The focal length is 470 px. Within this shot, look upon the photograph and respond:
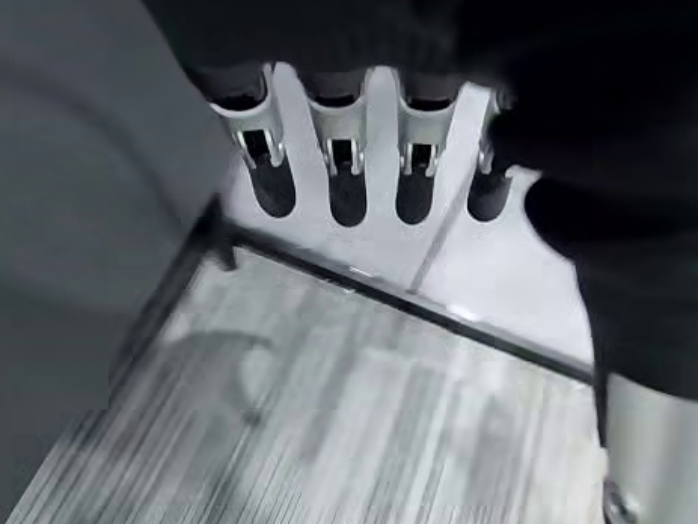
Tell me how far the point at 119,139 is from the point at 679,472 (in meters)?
0.206

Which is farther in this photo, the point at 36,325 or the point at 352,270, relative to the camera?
the point at 352,270

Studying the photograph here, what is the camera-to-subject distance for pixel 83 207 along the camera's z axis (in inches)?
7.53

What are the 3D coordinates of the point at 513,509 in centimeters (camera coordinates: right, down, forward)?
(19.6, 29.7, 52.0)

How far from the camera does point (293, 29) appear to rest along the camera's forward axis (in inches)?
3.03

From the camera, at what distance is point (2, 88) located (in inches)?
5.83

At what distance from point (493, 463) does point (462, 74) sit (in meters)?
0.574

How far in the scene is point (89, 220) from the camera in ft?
0.646

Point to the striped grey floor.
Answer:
[308,499]

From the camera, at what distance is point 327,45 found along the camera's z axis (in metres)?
0.079

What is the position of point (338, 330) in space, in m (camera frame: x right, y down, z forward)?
(-0.014, 0.093, 0.635)

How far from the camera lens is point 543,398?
23.07 inches

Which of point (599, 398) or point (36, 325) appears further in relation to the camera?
point (36, 325)

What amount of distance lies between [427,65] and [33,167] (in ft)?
0.471

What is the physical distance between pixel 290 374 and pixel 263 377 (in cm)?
3.4

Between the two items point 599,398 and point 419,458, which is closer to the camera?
point 599,398

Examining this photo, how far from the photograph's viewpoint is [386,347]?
621mm

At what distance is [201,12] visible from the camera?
79 millimetres
